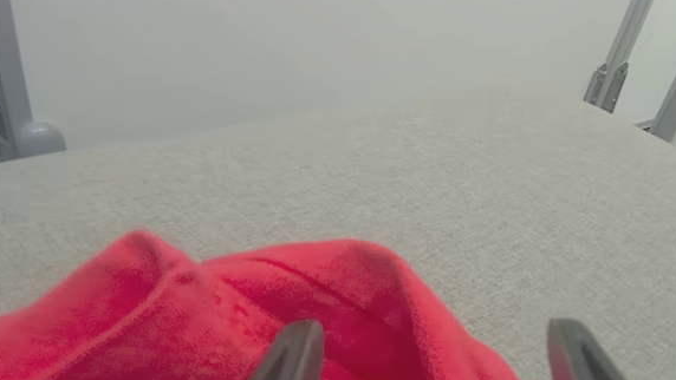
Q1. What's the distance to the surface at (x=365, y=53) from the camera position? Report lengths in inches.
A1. I'd say 31 in.

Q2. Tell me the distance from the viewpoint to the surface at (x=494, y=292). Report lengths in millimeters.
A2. About 251 mm from the camera.

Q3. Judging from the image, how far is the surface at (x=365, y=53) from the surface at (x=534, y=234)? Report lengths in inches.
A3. It comes to 20 in.

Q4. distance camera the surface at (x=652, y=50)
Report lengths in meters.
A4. Roughly 1.11 m from the viewpoint.

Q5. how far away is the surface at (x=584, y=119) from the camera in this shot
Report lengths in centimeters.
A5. Depth: 48 cm.

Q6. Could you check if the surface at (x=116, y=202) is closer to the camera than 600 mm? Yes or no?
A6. Yes.

